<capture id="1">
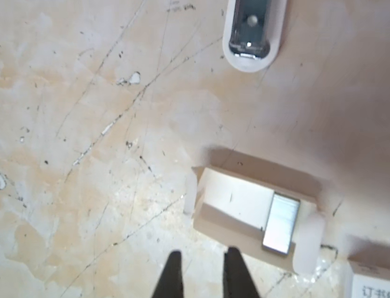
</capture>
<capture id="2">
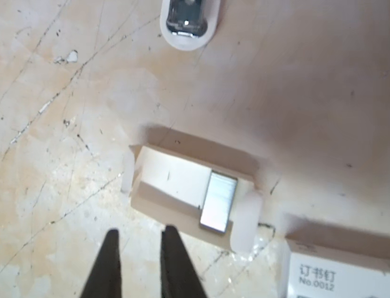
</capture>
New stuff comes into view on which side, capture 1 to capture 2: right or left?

Right.

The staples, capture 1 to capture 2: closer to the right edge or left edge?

Left edge.

